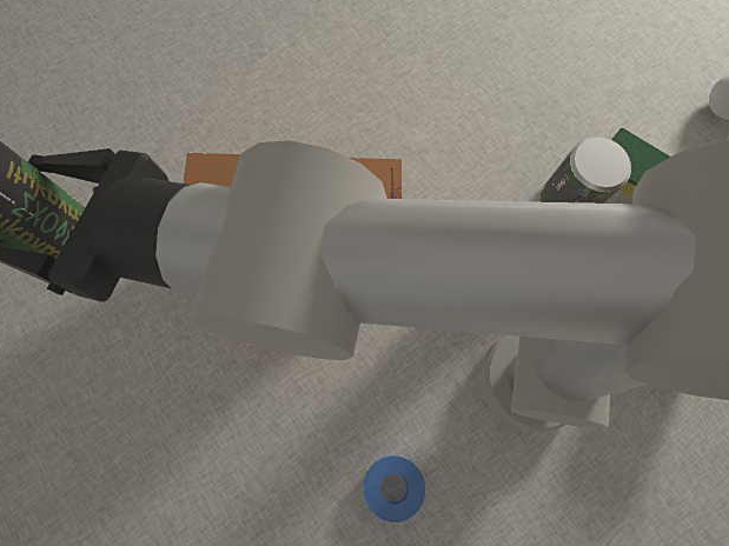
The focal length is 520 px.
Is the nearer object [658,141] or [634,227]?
[634,227]

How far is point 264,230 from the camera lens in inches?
10.45

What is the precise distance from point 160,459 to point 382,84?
0.587 metres

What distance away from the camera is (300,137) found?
740 millimetres

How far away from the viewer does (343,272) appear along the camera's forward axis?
0.266 m

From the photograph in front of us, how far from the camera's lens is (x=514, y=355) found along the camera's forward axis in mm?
619

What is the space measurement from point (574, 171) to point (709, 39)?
431 millimetres

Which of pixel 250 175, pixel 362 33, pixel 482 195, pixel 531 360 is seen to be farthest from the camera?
pixel 362 33

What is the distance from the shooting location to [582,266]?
235 millimetres

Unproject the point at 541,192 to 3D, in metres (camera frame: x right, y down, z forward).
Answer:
(0.245, -0.112, 0.717)

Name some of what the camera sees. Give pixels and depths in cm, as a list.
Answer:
- can (589,173): 61.0 cm
- jar (28,205): 36.6 cm

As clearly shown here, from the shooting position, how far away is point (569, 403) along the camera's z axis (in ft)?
1.598

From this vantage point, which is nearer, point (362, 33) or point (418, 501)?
point (418, 501)

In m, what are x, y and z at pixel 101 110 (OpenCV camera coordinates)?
(-0.375, -0.233, 0.744)

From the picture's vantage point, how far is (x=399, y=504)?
582 mm

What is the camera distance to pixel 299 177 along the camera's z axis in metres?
0.275

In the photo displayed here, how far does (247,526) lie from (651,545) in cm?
46.4

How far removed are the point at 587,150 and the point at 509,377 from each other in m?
0.287
